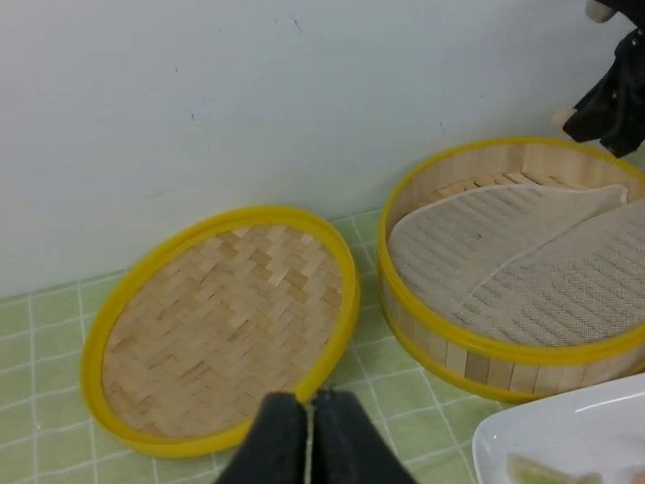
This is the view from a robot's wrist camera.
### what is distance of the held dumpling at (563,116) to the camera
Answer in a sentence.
The range from the camera to the held dumpling at (563,116) is 0.653 m.

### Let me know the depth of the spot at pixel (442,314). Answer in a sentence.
The spot at pixel (442,314) has a depth from the camera of 0.637 m.

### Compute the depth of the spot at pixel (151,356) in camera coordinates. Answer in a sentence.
The spot at pixel (151,356) is at a depth of 0.676 m.

